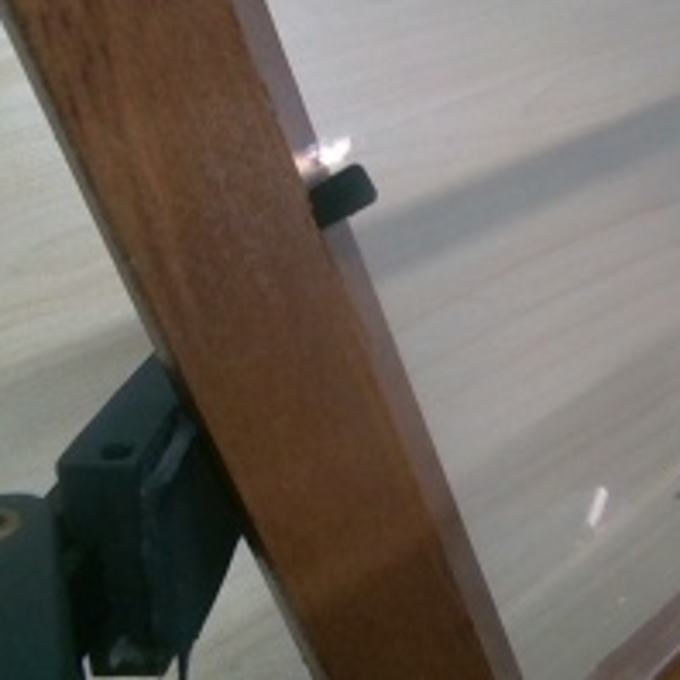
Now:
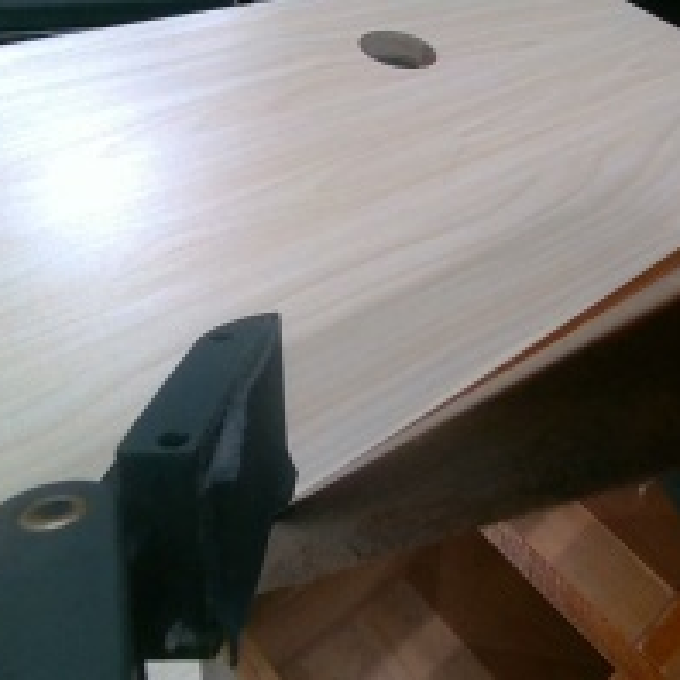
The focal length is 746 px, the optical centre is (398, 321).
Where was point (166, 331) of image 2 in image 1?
hidden
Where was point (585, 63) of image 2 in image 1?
out of view
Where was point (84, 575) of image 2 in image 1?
on the gripper
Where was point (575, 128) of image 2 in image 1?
out of view
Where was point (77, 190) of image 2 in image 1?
hidden
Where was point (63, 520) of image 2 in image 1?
on the gripper
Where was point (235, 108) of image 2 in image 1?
out of view
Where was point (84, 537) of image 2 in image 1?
on the gripper
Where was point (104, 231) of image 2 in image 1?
hidden
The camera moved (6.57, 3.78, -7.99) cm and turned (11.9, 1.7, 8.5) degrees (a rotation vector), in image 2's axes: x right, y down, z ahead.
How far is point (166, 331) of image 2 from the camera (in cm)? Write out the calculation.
Same point in image 1: hidden, so can't triangulate
Depth by eye ≈ 26.8 cm
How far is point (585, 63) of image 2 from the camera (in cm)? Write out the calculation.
Same point in image 1: out of view, so can't triangulate
Depth by eye ≈ 49.8 cm
